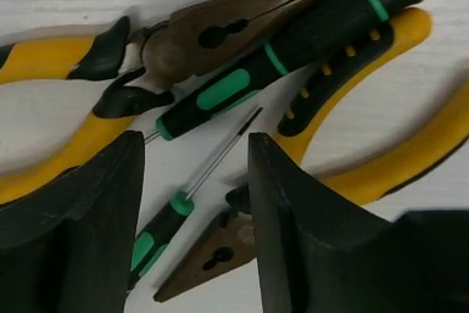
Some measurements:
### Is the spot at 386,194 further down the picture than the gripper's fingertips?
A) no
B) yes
B

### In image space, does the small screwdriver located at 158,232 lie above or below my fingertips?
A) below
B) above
A

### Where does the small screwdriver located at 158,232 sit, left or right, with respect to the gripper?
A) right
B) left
B

